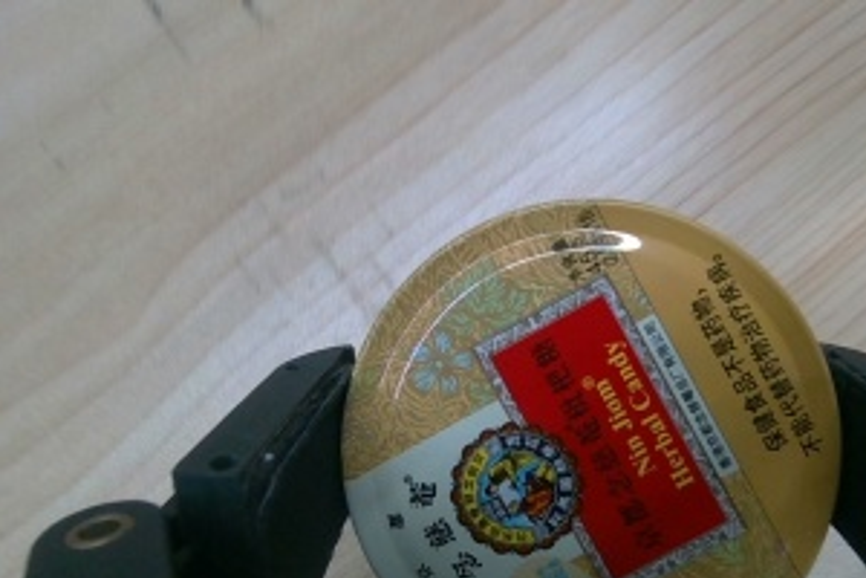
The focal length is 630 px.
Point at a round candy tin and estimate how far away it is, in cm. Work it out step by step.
Location: (590, 434)
Edges: (344, 445), (838, 445)
Apparent span = 838 - 344 = 494 px
True span ≈ 6.6 cm
Distance from the camera = focal length × true span / apparent span = 630 × 6.6 / 494 = 8.4 cm
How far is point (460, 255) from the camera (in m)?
0.084
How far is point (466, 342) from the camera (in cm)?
8.2
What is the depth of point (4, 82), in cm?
15.9
